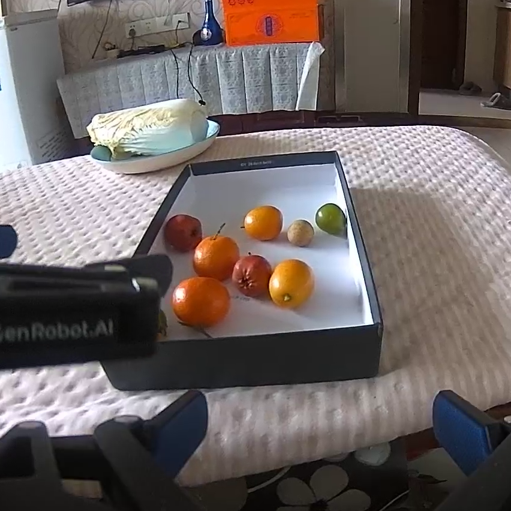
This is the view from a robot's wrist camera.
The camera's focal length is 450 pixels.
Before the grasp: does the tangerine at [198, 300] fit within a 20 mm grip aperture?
No
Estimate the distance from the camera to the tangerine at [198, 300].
Around 287 mm
